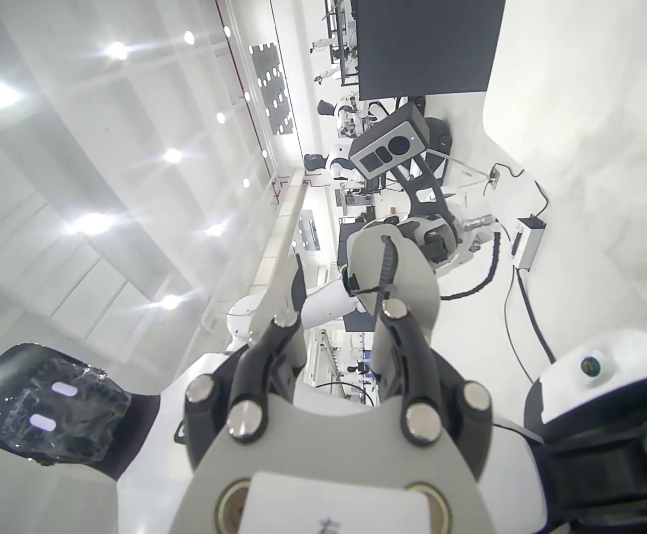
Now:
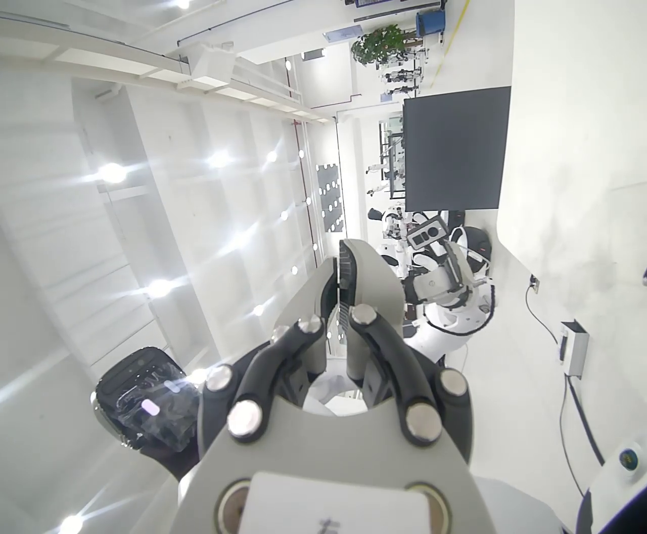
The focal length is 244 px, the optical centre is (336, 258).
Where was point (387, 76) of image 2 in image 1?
out of view
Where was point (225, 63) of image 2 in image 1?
out of view
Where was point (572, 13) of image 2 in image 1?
out of view
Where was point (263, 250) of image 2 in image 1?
[203, 164]
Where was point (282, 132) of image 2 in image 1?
[196, 2]
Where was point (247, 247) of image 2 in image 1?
[184, 160]
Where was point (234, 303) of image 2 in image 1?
[184, 230]
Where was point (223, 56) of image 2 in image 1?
out of view
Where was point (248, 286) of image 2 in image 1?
[196, 209]
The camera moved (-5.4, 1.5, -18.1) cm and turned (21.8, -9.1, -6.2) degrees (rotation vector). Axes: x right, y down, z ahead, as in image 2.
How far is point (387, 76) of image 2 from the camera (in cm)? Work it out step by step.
In image 1: out of view, so can't triangulate
Depth ≈ 519.6 cm
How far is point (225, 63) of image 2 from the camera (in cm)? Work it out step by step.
In image 1: out of view, so can't triangulate
Depth ≈ 384.3 cm
